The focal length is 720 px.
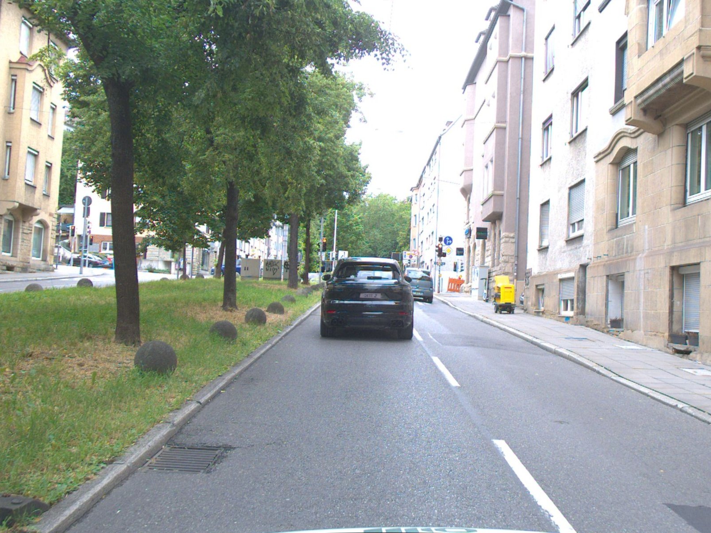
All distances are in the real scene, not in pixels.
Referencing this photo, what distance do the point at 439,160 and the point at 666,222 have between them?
5345 centimetres

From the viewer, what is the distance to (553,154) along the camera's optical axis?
26.4m

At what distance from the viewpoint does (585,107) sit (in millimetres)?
24285

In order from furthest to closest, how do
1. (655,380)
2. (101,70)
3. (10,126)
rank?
(10,126) > (655,380) > (101,70)

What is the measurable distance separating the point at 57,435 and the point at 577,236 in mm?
19699

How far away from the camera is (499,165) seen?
35513 mm

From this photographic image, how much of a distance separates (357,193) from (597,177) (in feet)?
68.1

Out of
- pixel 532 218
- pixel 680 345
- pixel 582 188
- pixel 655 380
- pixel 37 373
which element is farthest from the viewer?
pixel 532 218

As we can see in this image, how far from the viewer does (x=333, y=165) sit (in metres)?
32.7

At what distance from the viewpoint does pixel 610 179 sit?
19.9 m

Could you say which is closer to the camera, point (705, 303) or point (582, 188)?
point (705, 303)

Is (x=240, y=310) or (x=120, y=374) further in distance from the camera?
(x=240, y=310)

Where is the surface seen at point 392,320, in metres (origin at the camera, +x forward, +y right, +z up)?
(14.33, 0.74, -1.03)

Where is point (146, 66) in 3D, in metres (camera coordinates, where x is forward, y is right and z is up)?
(9.07, -2.60, 2.38)

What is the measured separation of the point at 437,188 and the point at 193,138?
54.0 m

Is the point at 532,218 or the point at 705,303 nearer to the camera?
the point at 705,303

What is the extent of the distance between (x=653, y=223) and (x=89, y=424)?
14400 mm

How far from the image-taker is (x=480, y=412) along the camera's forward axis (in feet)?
24.8

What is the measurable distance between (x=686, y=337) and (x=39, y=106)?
1377 inches

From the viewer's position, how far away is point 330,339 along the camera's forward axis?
14648mm

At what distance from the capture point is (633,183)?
61.5 feet

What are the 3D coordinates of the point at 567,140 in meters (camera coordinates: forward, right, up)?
(24.44, 7.30, 4.15)

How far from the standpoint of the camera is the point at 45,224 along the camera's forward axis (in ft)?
137
